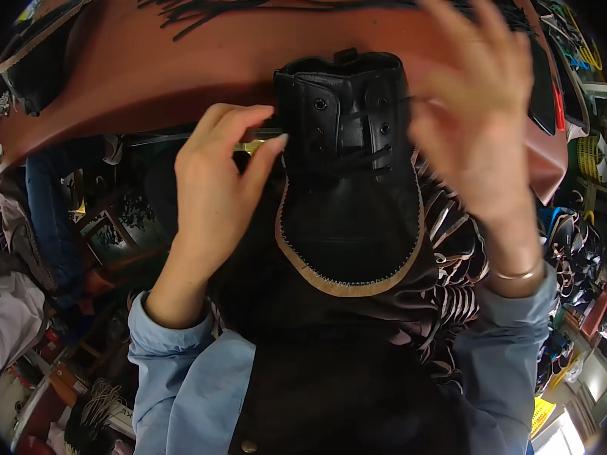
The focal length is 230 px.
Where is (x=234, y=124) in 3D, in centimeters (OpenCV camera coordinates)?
(-4.4, -6.7, 13.6)

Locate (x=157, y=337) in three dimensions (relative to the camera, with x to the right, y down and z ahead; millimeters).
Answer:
(-145, 107, 179)

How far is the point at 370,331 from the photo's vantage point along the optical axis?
263 millimetres

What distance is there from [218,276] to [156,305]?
0.151 metres

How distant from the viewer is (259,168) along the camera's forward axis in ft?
0.521

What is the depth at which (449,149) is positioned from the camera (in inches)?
4.22

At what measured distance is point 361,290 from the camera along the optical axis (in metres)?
0.260

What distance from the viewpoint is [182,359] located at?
0.198 m

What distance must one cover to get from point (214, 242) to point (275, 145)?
84 mm

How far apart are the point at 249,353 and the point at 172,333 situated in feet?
0.259

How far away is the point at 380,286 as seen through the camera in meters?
0.252

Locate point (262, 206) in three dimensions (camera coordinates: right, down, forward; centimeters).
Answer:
(-5.6, -2.9, 31.8)

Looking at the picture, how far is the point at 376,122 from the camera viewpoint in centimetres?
17.0

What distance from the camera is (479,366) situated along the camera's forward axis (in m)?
0.153

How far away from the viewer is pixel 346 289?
26.4 centimetres
